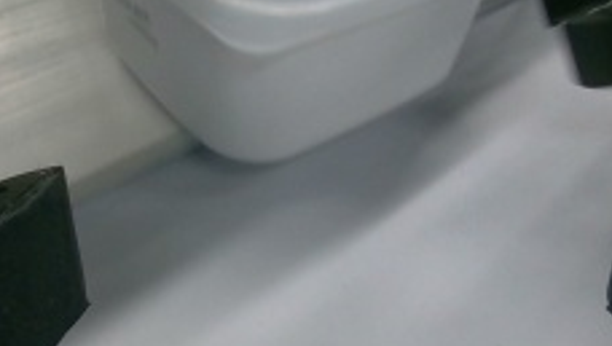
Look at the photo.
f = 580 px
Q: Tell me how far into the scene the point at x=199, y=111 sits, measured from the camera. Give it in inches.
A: 7 inches.
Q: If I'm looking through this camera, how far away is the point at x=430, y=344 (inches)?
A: 7 inches.
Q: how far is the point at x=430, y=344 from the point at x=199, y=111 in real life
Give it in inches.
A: 4 inches.
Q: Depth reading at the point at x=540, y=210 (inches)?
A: 9 inches.
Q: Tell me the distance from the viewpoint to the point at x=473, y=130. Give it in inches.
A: 10 inches.
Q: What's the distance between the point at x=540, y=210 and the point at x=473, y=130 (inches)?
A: 2 inches.
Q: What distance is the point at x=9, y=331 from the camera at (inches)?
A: 3 inches.
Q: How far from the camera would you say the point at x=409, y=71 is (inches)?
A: 8 inches.
